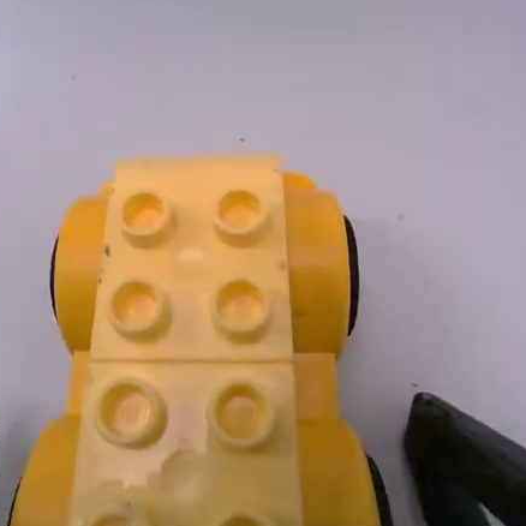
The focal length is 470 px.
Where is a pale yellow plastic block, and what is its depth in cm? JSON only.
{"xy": [189, 443], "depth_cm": 6.3}
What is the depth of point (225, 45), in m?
0.149
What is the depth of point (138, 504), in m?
0.060
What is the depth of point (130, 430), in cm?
6.5
